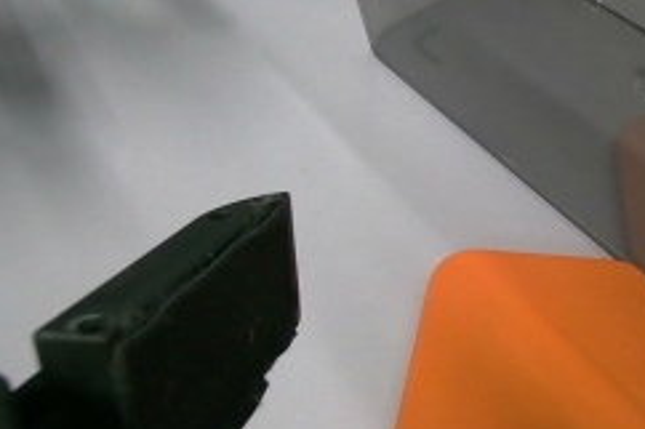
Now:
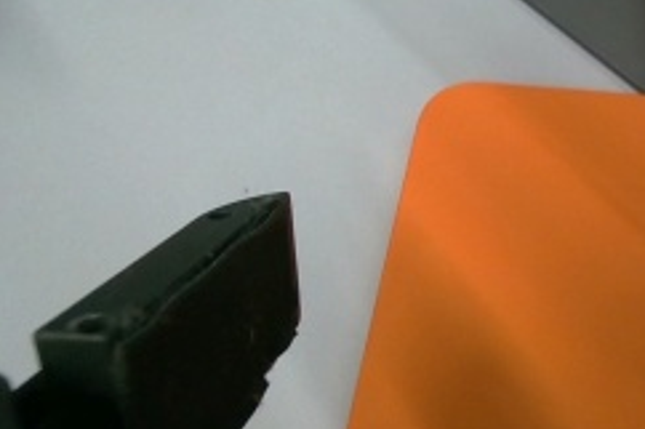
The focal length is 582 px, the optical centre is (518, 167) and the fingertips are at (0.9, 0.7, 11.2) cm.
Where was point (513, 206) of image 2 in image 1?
[505, 357]
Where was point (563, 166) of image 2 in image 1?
[546, 323]
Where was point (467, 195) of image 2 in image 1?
[469, 347]
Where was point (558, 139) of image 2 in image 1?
[542, 300]
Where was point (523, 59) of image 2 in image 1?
[516, 229]
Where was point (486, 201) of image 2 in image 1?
[483, 352]
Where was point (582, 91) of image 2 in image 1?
[562, 257]
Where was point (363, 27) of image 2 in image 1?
[385, 199]
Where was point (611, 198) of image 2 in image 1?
[584, 350]
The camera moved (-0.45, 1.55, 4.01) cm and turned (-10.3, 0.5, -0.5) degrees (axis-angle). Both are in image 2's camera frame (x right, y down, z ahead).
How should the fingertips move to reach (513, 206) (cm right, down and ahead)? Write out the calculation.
In image 1: (505, 357)
Lens distortion: small
Corrected for the turn = (505, 357) rotated by (10.3, -0.5, 0.5) degrees = (499, 246)
Shift in y = 246 − 206 = 40 px
Pixels from centre = 246 − 167 = 79 px
Depth = (focal length × move down − pixels from centre × move ahead) / shift = (582 × 1.55 − 79 × 4.01) / 40 = (902.1 − 316.79) / 40 = 585.31 / 40 = 14.6 cm
Right of the camera = (x − centre x) × depth / focal length = (513 − 518) × 14.6 / 582 = -0.1 cm
Down from the camera = (y − centre y) × depth / focal length = (206 − 167) × 14.6 / 582 = 1.0 cm
Offset = (right, down, depth) − fingertips = (-0.1, 1.0, 14.6) − (0.9, 0.7, 11.2) = (-1.0, 0.3, 3.4) cm
Is that point where the fingertips would close? no
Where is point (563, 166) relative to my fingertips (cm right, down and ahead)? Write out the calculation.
In image 1: (546, 323)
Lens distortion: small
Corrected for the turn = (546, 323) rotated by (10.3, -0.5, 0.5) degrees = (539, 215)
Shift in y = 215 − 166 = 49 px
Pixels from centre = 215 − 167 = 48 px
Depth = (focal length × move down − pixels from centre × move ahead) / shift = (582 × 1.55 − 48 × 4.01) / 49 = (902.1 − 192.48) / 49 = 709.62 / 49 = 14.5 cm
Right of the camera = (x − centre x) × depth / focal length = (563 − 518) × 14.5 / 582 = 1.1 cm
Down from the camera = (y − centre y) × depth / focal length = (166 − 167) × 14.5 / 582 = 0.0 cm
Offset = (right, down, depth) − fingertips = (1.1, 0.0, 14.5) − (0.9, 0.7, 11.2) = (0.2, -0.7, 3.3) cm
Is that point where the fingertips would close? no
